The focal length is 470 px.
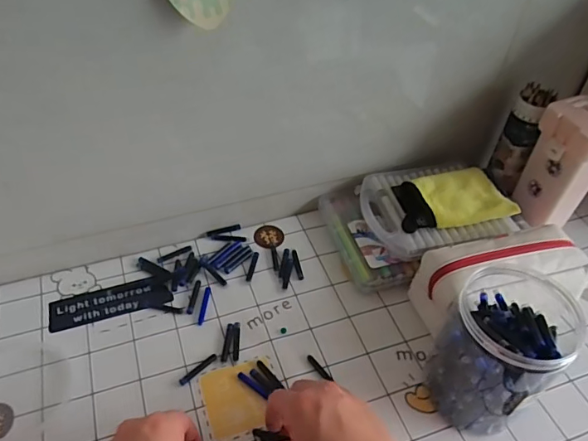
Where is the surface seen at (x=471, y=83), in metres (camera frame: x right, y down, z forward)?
(0.233, -0.180, 0.628)

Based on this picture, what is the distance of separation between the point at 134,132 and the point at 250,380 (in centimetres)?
30.5

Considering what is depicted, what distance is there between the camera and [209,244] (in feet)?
2.050

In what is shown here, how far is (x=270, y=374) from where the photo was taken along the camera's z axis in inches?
19.94

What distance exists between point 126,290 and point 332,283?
0.255m

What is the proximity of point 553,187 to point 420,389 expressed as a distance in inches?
12.48

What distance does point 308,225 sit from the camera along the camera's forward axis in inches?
26.08

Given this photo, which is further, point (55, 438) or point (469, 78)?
point (469, 78)

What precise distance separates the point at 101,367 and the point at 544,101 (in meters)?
0.617

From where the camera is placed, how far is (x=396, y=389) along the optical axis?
1.660 ft

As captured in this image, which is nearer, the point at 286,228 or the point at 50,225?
the point at 50,225

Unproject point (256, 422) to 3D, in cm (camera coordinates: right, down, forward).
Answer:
(-3.7, 20.0, 46.7)

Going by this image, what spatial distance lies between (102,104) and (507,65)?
0.503 metres

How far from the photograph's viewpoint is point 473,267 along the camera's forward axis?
503mm

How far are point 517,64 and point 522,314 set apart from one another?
0.349 meters

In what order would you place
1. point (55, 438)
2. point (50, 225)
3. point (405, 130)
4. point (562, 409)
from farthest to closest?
point (405, 130)
point (50, 225)
point (562, 409)
point (55, 438)

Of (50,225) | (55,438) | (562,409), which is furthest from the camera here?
(50,225)

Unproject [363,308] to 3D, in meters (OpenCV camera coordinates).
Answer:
(0.084, 0.107, 0.574)

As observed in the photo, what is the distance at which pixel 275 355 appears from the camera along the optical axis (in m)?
0.524

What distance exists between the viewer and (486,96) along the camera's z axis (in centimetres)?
65.3

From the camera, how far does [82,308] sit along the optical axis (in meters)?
0.555

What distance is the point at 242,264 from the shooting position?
0.604m
